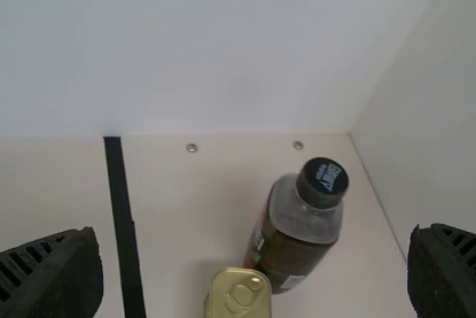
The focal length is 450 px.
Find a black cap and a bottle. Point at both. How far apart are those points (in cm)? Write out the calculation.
Black cap: at (324, 178), depth ≈ 35.0 cm
Bottle: at (298, 226), depth ≈ 36.6 cm
Gap in the image plane ≈ 4.2 cm
Depth gap = 36.6 - 35.0 = 1.6 cm
Total distance = √(gap in the image plane² + depth gap²) = √(4.2² + 1.6²) = 4.5 cm
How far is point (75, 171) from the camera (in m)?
0.476
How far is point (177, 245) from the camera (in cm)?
46.5
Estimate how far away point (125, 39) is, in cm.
41.7
